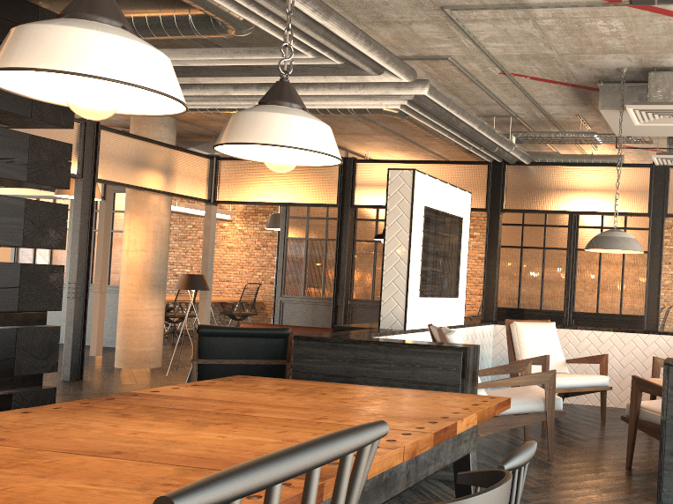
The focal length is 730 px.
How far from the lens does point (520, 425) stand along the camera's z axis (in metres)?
4.95

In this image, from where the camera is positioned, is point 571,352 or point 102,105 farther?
point 571,352

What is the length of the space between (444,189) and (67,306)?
14.6 ft

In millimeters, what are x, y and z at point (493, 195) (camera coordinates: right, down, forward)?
(1828, -698, 8785)

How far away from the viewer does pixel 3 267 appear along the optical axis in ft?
16.7

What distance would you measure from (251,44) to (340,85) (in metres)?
0.89

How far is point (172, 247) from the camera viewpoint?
56.2 ft

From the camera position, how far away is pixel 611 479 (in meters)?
4.36

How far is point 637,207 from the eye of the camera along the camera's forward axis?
26.0 feet

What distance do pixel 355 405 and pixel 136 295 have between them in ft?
26.0

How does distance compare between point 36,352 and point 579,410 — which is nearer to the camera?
point 36,352

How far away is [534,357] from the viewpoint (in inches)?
248

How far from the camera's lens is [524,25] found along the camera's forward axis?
5.22 metres

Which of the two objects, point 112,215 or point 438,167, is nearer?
point 438,167

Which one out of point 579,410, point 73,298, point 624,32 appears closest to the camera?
point 624,32

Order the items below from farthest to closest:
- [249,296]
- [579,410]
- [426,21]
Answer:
1. [249,296]
2. [579,410]
3. [426,21]

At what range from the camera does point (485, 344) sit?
7.69 m

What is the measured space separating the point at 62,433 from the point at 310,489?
1.43m

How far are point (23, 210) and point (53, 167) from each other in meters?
0.34

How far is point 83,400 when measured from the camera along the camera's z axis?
2.58 m

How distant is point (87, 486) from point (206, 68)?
503 centimetres

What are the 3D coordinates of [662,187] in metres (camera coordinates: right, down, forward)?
(3.60, -0.77, 7.77)

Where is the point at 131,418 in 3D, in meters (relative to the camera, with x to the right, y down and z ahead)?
(-0.52, 0.46, 2.25)
